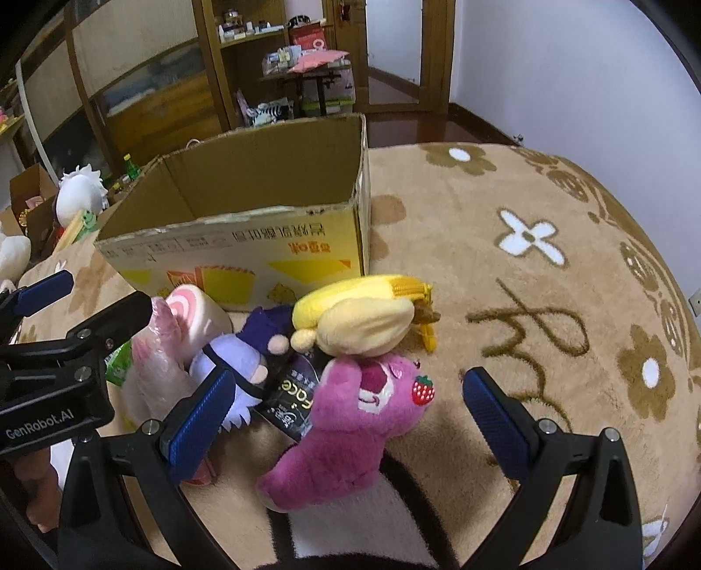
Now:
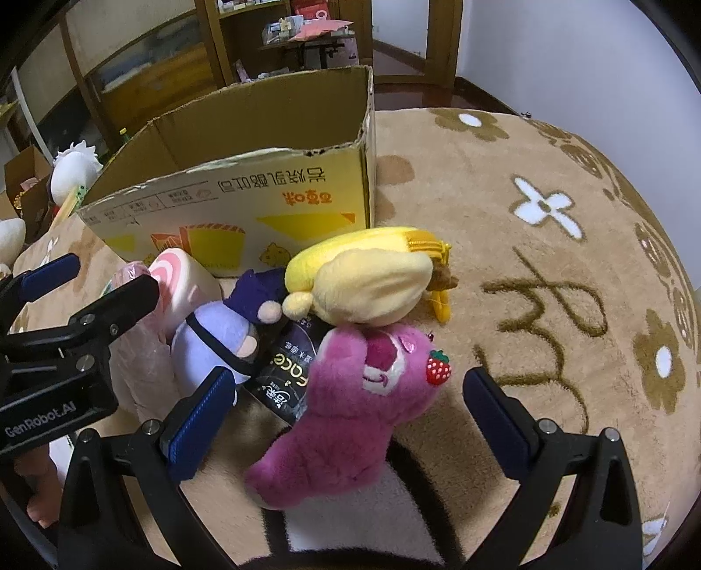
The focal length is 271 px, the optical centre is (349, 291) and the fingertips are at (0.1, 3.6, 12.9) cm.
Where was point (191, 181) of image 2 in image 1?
[208, 230]
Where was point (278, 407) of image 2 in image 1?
[286, 426]
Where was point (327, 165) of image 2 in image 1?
[326, 222]
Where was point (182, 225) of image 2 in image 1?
[197, 265]
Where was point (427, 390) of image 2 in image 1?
[414, 409]
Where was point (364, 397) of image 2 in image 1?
[360, 415]
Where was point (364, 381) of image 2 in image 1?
[359, 402]
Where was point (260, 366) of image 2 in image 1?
[269, 391]
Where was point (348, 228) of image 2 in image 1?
[345, 273]
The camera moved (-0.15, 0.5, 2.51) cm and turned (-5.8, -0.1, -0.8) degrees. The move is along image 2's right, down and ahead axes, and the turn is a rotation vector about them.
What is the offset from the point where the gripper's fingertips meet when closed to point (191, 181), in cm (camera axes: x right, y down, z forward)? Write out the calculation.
Match in image 1: (208, 230)
Lens distortion: too large to triangulate
Depth ≈ 11.7 cm
Right of the camera ≈ -8.4 cm
Down from the camera ≈ -5.8 cm
Offset = (right, down, depth) - fingertips = (-8.4, -5.8, 11.7) - (0.1, 3.6, 12.9) = (-8.5, -9.4, -1.2) cm
Between the fingers? no
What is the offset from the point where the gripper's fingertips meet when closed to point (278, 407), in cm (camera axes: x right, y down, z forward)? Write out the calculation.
Match in image 1: (286, 426)
Lens distortion: too large to triangulate
Depth ≈ 14.0 cm
Right of the camera ≈ -4.0 cm
Down from the camera ≈ 6.6 cm
Offset = (right, down, depth) - fingertips = (-4.0, 6.6, 14.0) - (0.1, 3.6, 12.9) = (-4.1, 3.0, 1.1) cm
Between the fingers? no
